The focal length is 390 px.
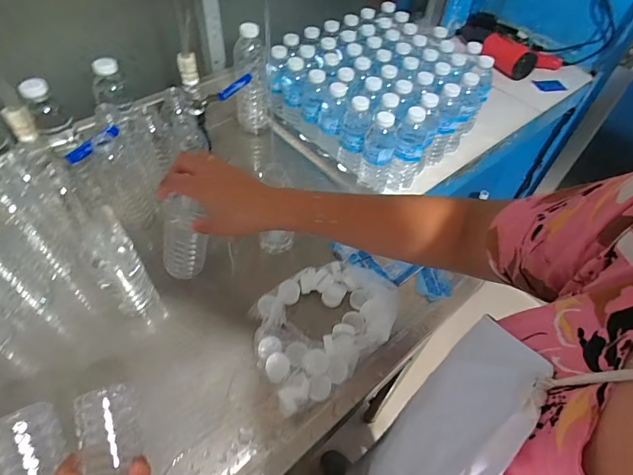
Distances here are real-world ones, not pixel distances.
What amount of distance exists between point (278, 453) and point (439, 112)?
0.643m

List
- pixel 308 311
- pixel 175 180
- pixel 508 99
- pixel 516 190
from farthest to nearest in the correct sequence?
1. pixel 516 190
2. pixel 508 99
3. pixel 308 311
4. pixel 175 180

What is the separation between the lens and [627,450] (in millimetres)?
175

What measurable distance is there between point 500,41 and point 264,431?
1122 millimetres

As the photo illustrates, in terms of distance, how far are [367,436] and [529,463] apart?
1176 mm

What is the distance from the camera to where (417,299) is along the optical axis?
598 millimetres

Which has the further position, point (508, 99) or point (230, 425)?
point (508, 99)

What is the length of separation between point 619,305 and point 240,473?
1.379ft

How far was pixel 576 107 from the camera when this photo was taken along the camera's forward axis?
1.165m

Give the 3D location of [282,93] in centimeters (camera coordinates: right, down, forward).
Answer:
(-7.2, -30.5, 83.5)

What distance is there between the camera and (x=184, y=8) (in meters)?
0.710

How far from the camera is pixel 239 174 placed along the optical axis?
0.434m

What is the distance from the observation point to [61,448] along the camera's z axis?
37.8cm

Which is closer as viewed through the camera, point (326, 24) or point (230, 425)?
point (230, 425)

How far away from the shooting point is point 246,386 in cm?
52.4

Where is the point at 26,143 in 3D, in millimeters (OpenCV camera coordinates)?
(-408, -132, 556)

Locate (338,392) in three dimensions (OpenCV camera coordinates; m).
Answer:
(0.029, 0.199, 0.507)

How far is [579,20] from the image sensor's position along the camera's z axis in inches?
43.35

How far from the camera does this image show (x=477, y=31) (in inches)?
46.40

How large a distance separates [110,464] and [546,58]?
4.413 feet

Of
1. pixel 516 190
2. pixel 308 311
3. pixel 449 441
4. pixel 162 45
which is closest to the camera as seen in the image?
pixel 449 441

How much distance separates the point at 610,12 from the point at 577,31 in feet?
0.255

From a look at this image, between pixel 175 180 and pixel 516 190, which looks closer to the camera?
pixel 175 180
